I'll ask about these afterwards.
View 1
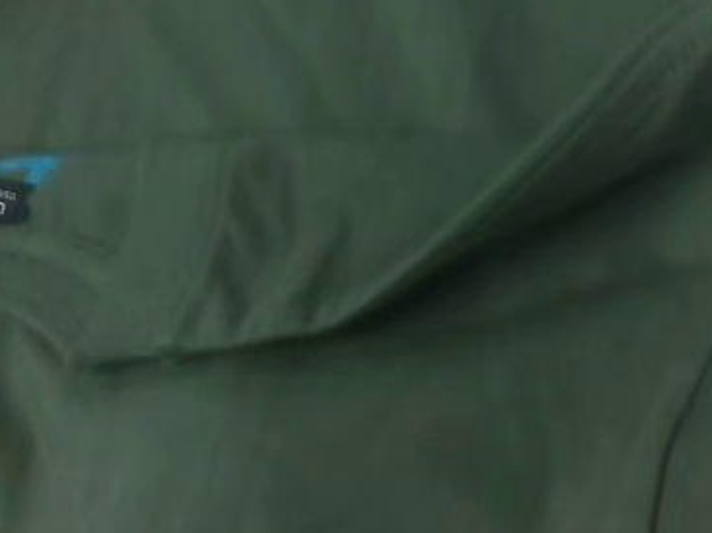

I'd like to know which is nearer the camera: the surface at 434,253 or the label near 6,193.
surface at 434,253
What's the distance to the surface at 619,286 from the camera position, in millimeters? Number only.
257
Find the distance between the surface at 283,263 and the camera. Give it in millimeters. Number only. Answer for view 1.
301
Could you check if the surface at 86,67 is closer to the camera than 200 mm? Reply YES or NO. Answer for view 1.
NO
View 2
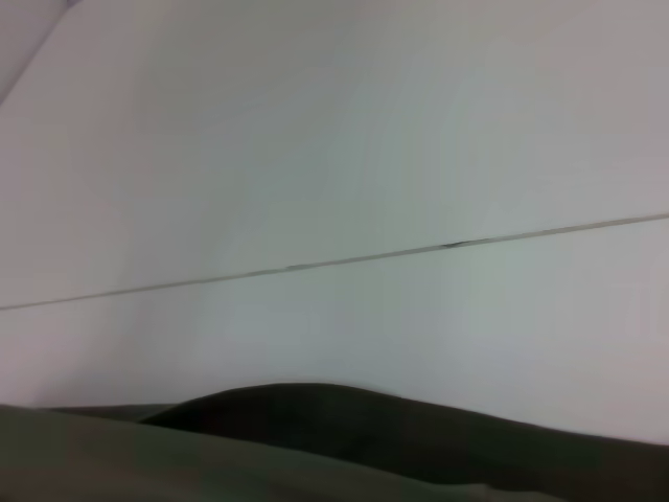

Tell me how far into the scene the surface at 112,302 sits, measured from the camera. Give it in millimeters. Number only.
501
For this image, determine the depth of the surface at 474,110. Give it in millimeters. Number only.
434
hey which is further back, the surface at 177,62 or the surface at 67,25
surface at 67,25
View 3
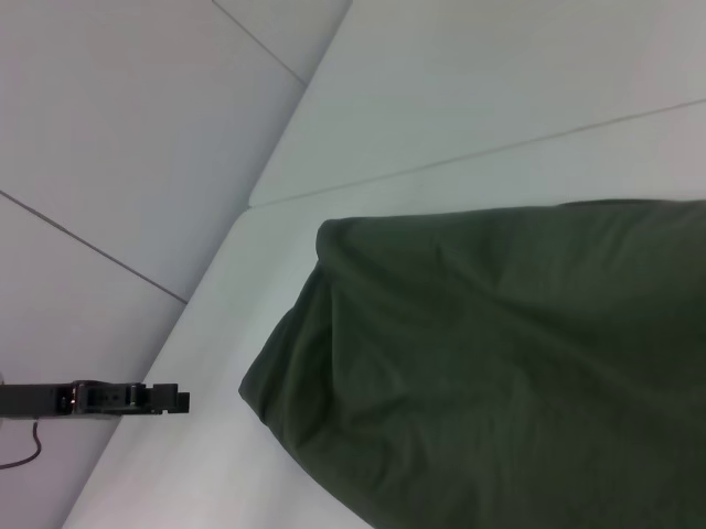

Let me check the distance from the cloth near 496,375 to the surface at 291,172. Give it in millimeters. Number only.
537
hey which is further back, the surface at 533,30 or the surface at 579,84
surface at 533,30
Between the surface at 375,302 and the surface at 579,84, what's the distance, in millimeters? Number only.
237
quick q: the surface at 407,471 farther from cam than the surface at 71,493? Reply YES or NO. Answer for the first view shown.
NO
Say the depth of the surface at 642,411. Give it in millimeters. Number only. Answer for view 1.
240
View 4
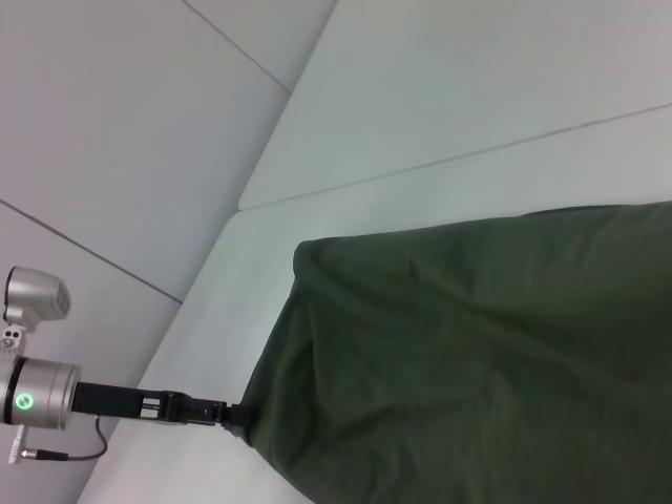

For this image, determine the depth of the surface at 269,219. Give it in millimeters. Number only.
844
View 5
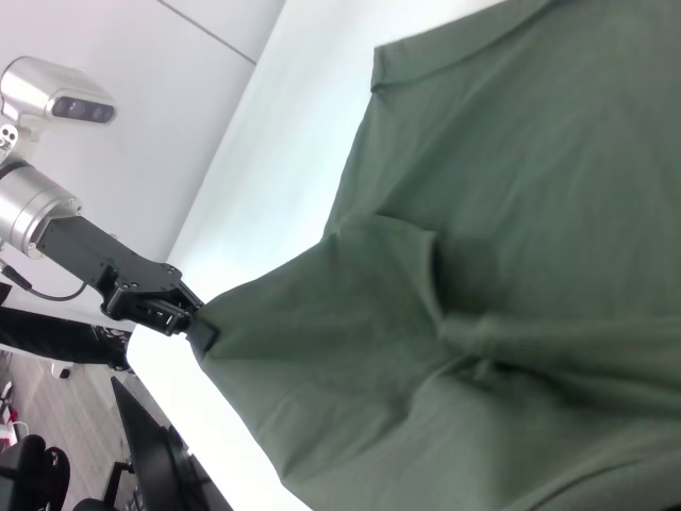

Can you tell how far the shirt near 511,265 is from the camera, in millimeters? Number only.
443
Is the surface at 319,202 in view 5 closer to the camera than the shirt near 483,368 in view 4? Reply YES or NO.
NO
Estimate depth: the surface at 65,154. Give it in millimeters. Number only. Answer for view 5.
805
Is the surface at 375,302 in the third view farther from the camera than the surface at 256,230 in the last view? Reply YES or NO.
NO
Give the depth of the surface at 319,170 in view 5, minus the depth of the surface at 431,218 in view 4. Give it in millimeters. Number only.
119
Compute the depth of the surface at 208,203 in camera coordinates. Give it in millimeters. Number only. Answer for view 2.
520
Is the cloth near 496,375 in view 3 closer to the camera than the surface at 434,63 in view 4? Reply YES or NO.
YES
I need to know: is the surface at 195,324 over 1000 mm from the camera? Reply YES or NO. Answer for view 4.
NO
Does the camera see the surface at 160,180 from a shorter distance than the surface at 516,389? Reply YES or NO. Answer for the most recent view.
NO
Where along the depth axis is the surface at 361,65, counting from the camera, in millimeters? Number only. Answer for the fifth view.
688
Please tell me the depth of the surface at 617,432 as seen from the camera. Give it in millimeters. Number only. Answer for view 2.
269
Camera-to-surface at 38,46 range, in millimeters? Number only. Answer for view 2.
980
